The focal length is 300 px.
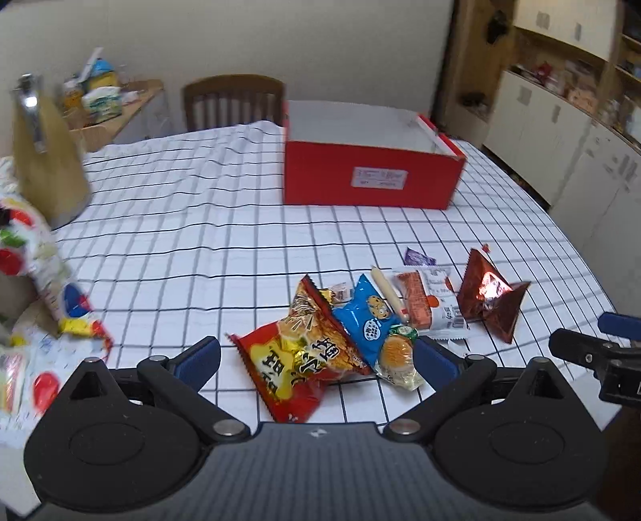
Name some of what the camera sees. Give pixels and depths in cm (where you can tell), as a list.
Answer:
- wooden chair (234, 100): 109.6 cm
- colourful dotted bag (36, 257)
- brown foil packet (491, 297): 28.7 cm
- gold cone-shaped jug (44, 160)
- blue cookie packet (367, 317): 26.8 cm
- open red box (369, 180): 41.7 cm

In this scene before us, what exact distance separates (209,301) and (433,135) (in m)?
0.463

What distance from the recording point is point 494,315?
288 mm

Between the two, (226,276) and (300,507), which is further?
(226,276)

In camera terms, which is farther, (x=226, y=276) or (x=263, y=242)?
(x=263, y=242)

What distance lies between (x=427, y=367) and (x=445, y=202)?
40.4 centimetres

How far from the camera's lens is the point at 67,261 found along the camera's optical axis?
1.087 feet

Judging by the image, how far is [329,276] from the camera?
0.352m

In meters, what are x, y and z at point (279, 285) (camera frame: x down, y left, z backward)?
(0.020, 0.042, -0.337)

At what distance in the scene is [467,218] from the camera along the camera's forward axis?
0.463m

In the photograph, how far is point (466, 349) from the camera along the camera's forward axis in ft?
0.958

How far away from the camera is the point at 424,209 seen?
467 millimetres

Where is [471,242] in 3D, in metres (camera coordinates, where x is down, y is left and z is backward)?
(-0.039, -0.239, -0.419)

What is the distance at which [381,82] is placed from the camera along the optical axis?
1163 millimetres

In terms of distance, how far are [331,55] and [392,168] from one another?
0.993 metres

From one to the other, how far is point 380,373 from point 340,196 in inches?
10.61

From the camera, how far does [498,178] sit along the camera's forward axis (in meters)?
0.599

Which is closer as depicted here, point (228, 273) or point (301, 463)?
point (301, 463)
